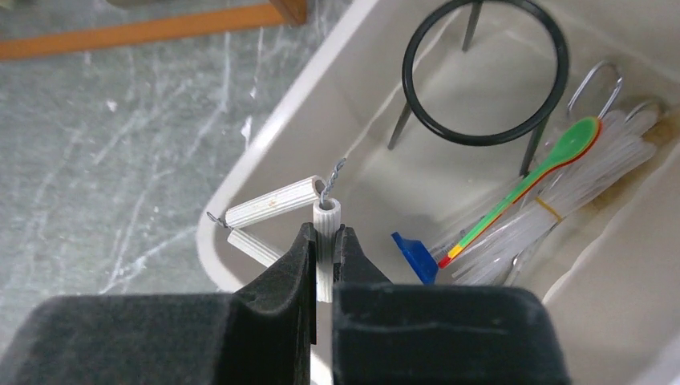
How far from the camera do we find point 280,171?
212mm

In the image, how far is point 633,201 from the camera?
0.758 feet

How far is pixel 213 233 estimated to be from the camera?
0.635 ft

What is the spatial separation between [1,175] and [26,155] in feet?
0.153

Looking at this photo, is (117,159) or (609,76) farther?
(117,159)

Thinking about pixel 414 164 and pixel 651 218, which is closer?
pixel 651 218

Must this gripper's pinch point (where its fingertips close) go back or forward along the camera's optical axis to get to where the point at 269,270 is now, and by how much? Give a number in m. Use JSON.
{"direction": "back", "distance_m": 0.053}

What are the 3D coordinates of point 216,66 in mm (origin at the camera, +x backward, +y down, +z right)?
(-366, -131, -138)

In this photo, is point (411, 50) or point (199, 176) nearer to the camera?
point (411, 50)

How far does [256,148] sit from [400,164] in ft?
0.506

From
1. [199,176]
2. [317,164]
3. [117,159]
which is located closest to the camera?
[317,164]

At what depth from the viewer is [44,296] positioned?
410mm

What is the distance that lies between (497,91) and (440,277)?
161 millimetres

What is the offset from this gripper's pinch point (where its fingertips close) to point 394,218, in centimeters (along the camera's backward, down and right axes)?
(-16.0, 0.6, 4.8)

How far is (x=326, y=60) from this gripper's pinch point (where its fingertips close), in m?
0.093

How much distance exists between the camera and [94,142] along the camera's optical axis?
0.402 meters

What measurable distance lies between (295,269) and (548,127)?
0.263 m

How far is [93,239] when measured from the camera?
0.396 meters

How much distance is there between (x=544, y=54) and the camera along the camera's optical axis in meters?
0.283

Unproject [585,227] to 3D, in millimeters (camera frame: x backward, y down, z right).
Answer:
(-242, 26, 168)

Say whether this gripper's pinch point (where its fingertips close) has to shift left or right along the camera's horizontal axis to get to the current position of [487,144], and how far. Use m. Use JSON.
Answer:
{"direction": "right", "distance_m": 0.078}

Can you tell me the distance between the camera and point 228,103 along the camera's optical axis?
36.0cm

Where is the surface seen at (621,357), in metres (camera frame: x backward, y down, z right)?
(-0.154, 0.074, 0.123)

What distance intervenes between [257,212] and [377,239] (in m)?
0.179

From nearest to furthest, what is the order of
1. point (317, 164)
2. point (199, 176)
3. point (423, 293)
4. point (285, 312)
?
point (423, 293), point (285, 312), point (317, 164), point (199, 176)

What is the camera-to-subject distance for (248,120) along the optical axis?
35.4 centimetres

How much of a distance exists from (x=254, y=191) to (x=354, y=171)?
5.07 inches
